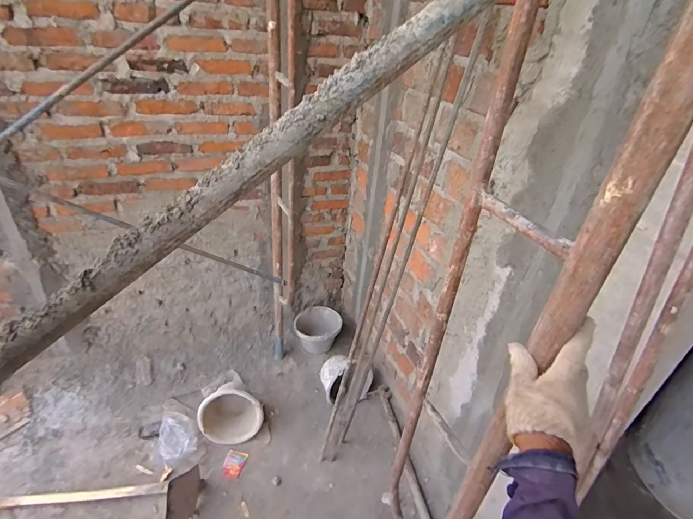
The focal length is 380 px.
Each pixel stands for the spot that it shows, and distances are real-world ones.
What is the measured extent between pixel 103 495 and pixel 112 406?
407 millimetres

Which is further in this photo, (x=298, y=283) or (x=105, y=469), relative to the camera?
(x=298, y=283)

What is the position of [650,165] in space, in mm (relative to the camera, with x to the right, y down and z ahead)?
(262, -81, 331)

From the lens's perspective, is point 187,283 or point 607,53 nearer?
point 607,53

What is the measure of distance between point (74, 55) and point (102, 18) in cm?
15.8

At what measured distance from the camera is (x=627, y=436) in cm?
179.4

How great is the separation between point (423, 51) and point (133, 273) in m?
0.212

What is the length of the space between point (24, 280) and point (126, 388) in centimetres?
65.2

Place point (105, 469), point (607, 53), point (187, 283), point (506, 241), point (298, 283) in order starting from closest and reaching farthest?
point (607, 53) < point (506, 241) < point (105, 469) < point (187, 283) < point (298, 283)

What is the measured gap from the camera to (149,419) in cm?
171.7

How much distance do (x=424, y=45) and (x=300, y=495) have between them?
168.3 cm

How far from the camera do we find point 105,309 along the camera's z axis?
1866mm

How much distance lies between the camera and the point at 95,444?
163.0 centimetres

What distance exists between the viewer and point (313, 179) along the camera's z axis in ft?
6.137

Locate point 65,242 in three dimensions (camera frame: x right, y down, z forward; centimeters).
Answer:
(-118.3, -7.0, 161.8)

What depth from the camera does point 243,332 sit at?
85.92 inches

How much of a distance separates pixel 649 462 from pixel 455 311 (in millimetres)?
1190

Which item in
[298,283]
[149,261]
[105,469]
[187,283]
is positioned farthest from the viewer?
[298,283]

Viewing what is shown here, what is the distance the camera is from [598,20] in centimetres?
74.8

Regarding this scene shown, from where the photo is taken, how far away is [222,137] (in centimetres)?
161.5

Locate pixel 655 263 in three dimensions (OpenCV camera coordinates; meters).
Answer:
(0.372, 0.005, 0.464)

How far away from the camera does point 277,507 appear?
147.7 cm

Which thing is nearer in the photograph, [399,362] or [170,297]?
[399,362]
